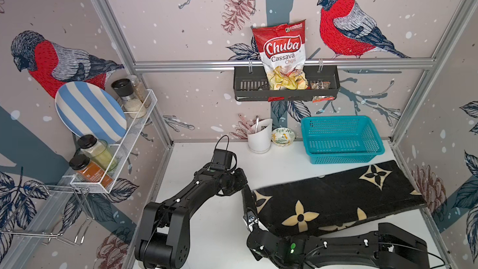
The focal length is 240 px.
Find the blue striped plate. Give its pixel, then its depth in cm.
(84, 108), 71.5 cm
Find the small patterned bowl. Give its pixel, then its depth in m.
(281, 136), 1.235 m
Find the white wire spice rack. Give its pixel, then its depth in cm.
(95, 167), 63.8 cm
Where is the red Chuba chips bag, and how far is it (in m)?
(281, 48), 0.811 m
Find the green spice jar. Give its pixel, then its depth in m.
(98, 151), 0.657 m
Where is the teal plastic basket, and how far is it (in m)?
(337, 139), 1.243 m
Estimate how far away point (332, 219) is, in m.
0.934
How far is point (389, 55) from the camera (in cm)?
95.6
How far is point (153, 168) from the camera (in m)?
1.155
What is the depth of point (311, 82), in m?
0.948
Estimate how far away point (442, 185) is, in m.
0.946
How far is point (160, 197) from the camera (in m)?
1.048
